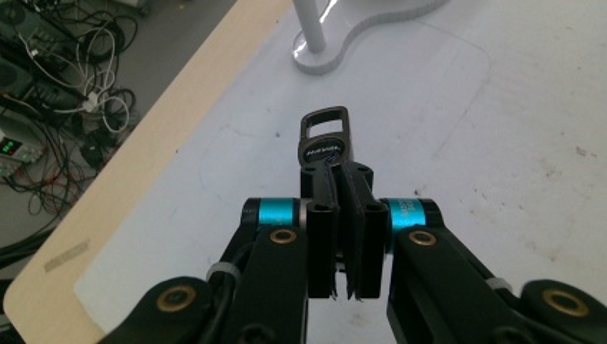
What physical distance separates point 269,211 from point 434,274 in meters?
0.045

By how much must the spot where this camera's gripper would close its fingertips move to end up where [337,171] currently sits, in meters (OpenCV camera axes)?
(0.004, -0.008, 0.011)

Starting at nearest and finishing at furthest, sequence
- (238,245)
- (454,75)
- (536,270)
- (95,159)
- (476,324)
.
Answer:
(476,324)
(238,245)
(536,270)
(454,75)
(95,159)

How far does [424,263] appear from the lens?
64 millimetres

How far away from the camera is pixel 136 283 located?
328mm

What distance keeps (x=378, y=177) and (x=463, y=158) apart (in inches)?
3.16

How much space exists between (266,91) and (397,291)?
31.4 centimetres

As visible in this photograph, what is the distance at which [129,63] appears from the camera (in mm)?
1243

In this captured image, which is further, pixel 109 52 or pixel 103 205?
pixel 109 52

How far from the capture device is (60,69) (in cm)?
124.1

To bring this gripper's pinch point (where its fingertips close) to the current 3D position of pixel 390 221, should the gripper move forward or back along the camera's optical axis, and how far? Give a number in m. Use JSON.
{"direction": "back", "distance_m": 0.030}

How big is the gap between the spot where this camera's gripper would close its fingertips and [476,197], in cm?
22.5

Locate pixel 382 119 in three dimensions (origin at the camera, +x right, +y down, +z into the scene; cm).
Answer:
(8.1, -5.4, 31.9)

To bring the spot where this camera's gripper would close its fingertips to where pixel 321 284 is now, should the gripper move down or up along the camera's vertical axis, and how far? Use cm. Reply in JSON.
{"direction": "down", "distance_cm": 2.3}

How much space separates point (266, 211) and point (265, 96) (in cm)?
28.6

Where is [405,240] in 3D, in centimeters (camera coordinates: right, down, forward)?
(2.4, 1.6, 7.2)

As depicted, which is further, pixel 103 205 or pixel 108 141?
pixel 108 141

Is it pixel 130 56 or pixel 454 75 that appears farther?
pixel 130 56

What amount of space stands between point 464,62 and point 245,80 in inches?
9.39

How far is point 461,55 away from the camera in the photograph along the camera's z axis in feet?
1.050

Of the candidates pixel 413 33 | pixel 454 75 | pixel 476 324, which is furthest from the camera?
pixel 413 33

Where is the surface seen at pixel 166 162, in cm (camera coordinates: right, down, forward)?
(-16.5, -1.1, 37.3)

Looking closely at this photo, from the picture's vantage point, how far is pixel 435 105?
312 mm

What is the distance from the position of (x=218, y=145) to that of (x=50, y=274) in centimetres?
26.1

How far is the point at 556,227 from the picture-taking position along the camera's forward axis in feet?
0.863

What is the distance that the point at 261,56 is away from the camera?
37.0 centimetres

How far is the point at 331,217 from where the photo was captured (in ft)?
0.269
